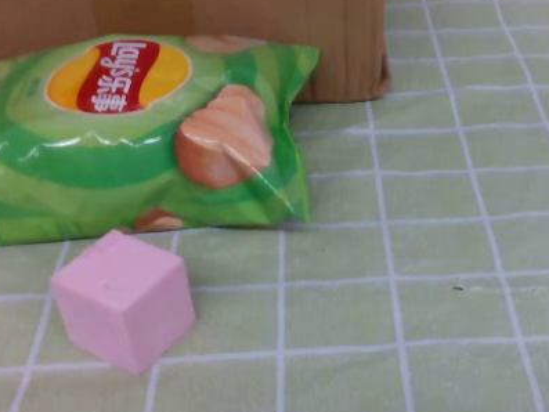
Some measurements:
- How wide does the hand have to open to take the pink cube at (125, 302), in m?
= 0.055
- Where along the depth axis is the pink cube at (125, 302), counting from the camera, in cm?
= 31.2
